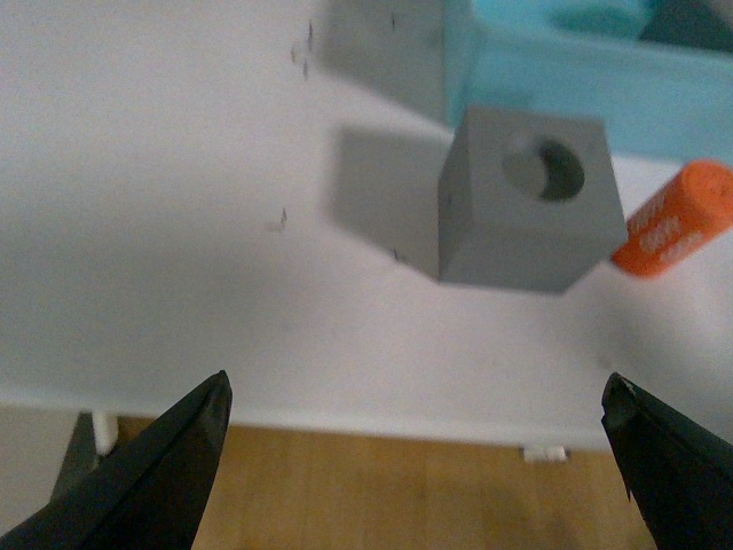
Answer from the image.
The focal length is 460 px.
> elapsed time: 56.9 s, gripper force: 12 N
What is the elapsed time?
The elapsed time is 56.9 s.
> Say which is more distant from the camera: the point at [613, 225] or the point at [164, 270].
point at [164, 270]
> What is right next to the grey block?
An orange cylinder is right next to the grey block, on its right side.
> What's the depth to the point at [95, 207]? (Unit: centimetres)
32.9
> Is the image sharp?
No, the image looks soft and slightly blurry.
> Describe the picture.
Two dark gripper fingers reach toward a white surface holding a grey block with a round hole, an orange cylinder with pale lettering and a light blue container, with a wood-look floor below.
